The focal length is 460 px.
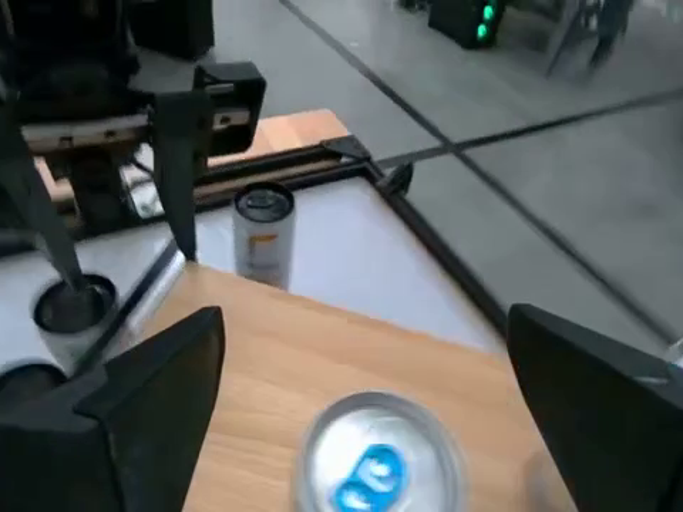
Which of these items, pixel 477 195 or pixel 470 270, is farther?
pixel 477 195

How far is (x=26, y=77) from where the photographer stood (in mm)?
192

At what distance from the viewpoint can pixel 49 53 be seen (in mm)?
197

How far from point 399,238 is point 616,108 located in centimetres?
288.4

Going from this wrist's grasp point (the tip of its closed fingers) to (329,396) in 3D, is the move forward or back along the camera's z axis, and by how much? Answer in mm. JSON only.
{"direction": "forward", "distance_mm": 189}

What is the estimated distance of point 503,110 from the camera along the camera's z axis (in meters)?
2.646

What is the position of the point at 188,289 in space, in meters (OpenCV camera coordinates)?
(-0.112, 0.024, 0.339)

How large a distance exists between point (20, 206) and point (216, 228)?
406 mm

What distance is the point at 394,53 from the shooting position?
3.004 metres

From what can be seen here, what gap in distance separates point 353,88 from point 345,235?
2203mm

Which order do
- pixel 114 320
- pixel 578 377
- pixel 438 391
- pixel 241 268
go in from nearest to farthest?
pixel 578 377
pixel 114 320
pixel 438 391
pixel 241 268

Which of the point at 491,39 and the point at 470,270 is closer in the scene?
the point at 470,270

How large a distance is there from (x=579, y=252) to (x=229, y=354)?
76.08 inches

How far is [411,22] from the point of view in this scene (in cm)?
340.0

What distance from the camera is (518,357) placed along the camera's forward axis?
0.343 feet

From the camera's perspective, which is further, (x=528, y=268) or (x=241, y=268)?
(x=528, y=268)

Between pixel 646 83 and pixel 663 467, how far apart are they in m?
3.816

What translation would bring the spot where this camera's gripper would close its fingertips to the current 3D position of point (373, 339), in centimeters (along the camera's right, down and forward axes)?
(1.6, 4.1, 22.2)

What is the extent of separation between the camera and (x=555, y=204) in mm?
2136

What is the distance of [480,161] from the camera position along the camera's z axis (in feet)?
7.506

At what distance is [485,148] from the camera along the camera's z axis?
7.786ft

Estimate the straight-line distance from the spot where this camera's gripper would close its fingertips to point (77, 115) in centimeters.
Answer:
18.0

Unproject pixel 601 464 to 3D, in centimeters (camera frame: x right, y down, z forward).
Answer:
(4.4, 3.5, 7.9)

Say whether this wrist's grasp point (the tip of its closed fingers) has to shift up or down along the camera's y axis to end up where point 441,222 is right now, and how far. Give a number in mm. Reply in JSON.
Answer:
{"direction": "up", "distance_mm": 156}

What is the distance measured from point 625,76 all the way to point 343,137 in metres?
3.256

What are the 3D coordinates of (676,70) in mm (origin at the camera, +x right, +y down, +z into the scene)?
(2347, -1302, 3316)

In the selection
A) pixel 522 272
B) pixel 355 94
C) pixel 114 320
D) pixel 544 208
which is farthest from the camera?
pixel 355 94
